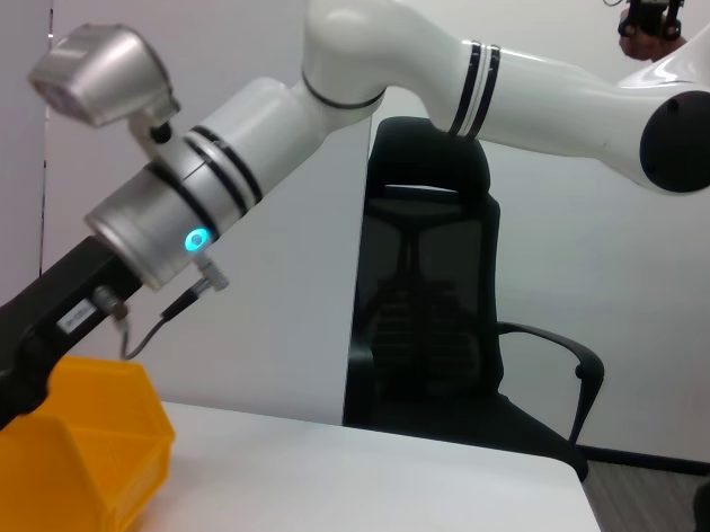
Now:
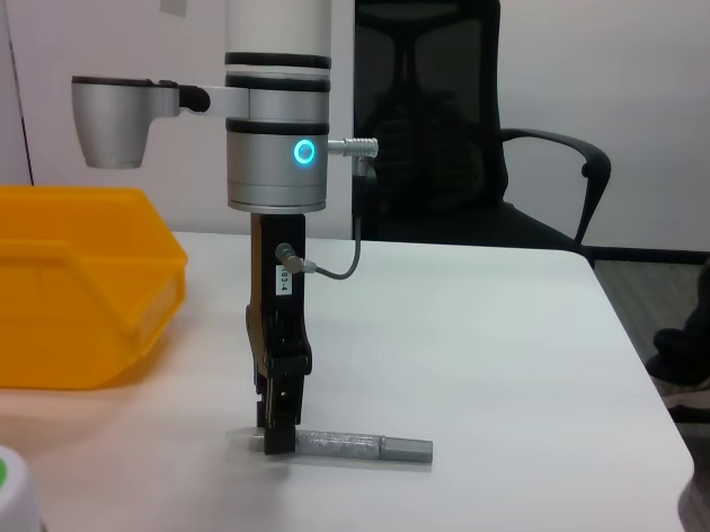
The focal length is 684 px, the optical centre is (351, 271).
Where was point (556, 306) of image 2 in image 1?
[541, 518]
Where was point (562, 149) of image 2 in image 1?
[556, 348]
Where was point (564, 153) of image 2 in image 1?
[558, 352]
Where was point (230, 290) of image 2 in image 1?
[213, 470]
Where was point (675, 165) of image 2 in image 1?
[670, 371]
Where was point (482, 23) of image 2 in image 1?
[483, 224]
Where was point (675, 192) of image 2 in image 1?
[671, 398]
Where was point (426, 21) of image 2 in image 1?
[431, 218]
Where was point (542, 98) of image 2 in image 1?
[539, 295]
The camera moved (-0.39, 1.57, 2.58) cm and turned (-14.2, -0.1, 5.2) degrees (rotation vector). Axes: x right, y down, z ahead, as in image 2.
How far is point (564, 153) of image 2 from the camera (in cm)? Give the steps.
Match in image 1: (558, 352)
Lens distortion: small
With the camera's turn undone = (558, 352) rotated by (14.2, 0.1, -5.2) degrees = (559, 162)
Parallax in y = 162 - 153 = 9 px, too small to triangulate
Depth ~ 261.1 cm
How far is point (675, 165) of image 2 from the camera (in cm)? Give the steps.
Match in image 1: (670, 371)
Lens distortion: small
With the camera's turn undone = (670, 371) rotated by (14.2, 0.1, -5.2) degrees = (671, 171)
Parallax in y = 171 - 165 = 6 px, too small to triangulate
Depth ~ 260.3 cm
